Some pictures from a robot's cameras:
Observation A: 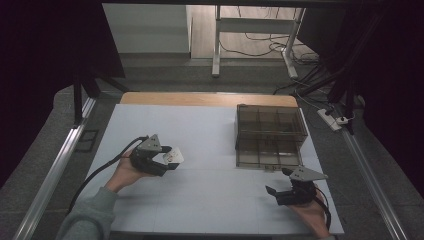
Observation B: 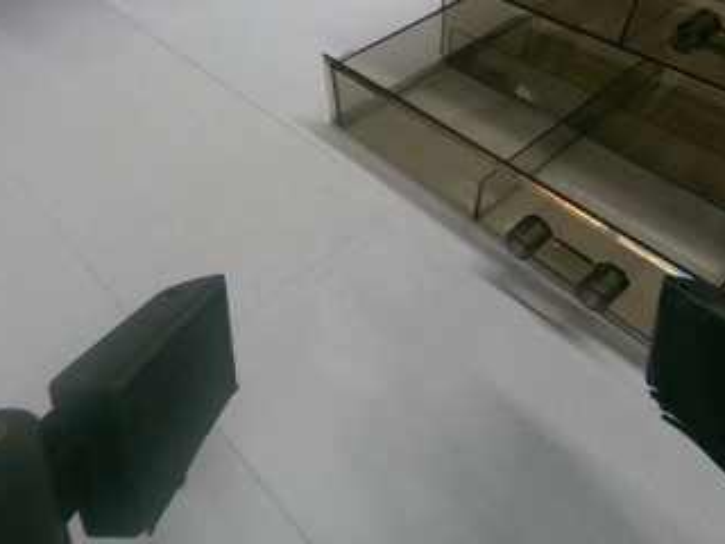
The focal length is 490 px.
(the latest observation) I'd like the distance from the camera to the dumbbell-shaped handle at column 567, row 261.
It's 13.9cm away.
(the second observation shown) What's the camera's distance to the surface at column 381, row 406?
The camera is 13.3cm from the surface at column 381, row 406.
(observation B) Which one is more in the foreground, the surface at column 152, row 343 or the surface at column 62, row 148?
The surface at column 152, row 343 is closest.
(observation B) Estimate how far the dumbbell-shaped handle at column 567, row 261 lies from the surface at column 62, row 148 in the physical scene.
approx 20.0cm
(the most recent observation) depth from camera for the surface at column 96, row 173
The surface at column 96, row 173 sits about 19.8cm away.
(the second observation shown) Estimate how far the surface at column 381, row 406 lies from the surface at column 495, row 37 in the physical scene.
Close to 18.3cm.
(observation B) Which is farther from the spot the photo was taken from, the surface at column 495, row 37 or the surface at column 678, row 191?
The surface at column 495, row 37, it's more distant.
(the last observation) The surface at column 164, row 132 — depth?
Around 21.1cm.
